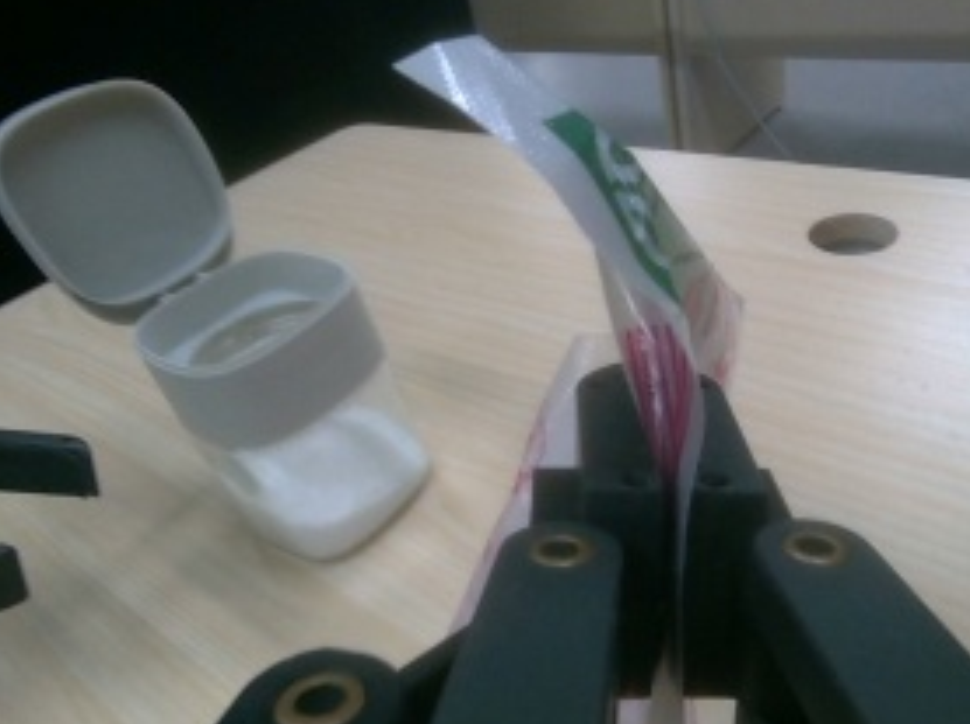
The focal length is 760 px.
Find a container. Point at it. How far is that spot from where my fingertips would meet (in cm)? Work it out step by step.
Where the fingertips would meet: pixel (630, 415), depth ≈ 11.2 cm
Container: pixel (288, 396), depth ≈ 26.6 cm
Ahead = object depth - fingertip depth = 26.6 - 11.2 = 15.4 cm
Right of the fingertips ≈ -10.7 cm
Down from the fingertips ≈ 0.3 cm
Distance = sqrt(ahead^2 + right^2 + down^2) = sqrt(15.4^2 + (-10.7)^2 + 0.3^2) = 18.8 cm
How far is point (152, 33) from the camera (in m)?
0.897
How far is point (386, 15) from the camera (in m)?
1.201
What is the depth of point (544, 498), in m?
0.084
